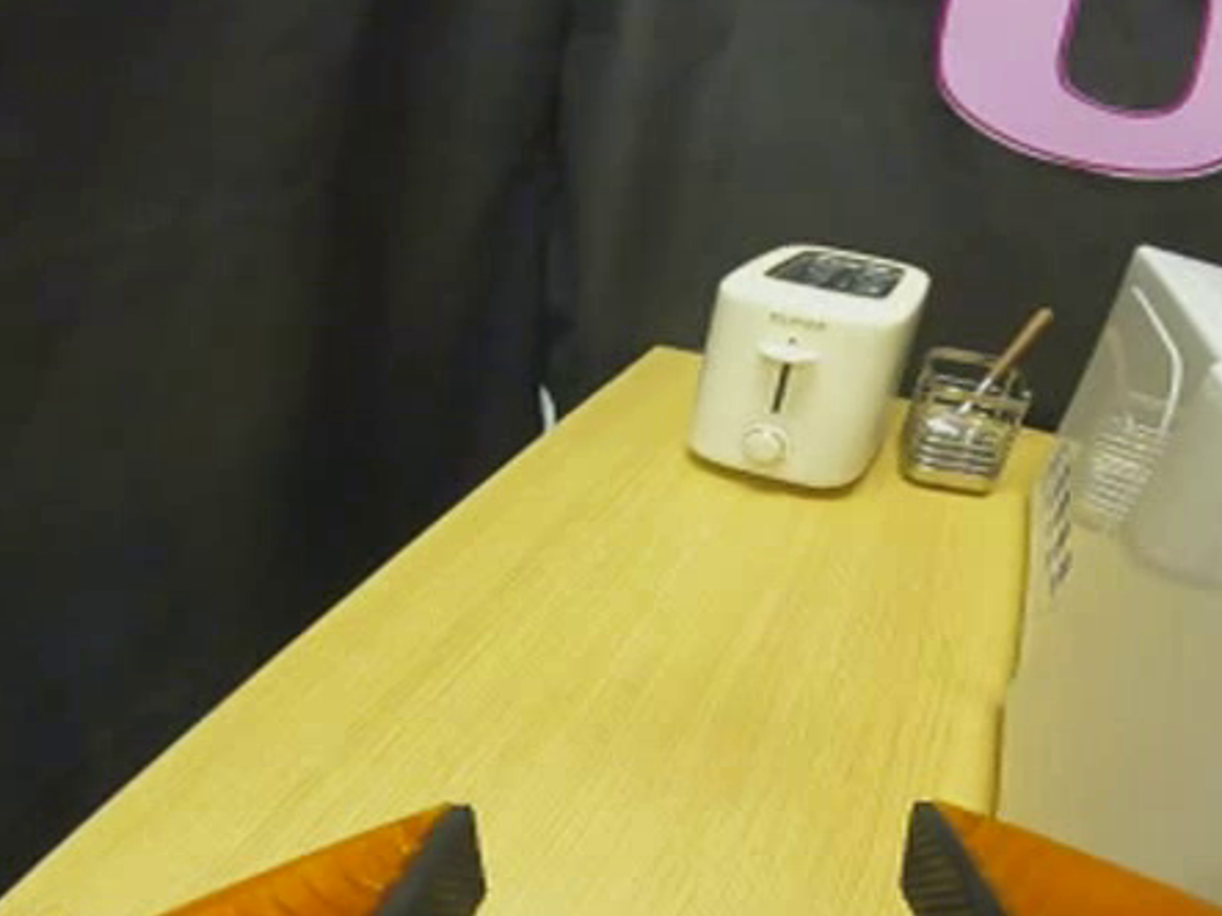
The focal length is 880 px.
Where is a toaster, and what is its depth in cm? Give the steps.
Location: (809, 365)
Endpoints: (704, 340), (896, 388)
Apparent size = √((896 − 704)² + (388 − 340)²) = 198 px
Physical size ≈ 12.6 cm
Depth = focal length × physical size / apparent size = 880 × 12.6 / 198 = 56.0 cm
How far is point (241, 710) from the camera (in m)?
0.343
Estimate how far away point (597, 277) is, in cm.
75.0
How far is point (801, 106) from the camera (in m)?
0.656
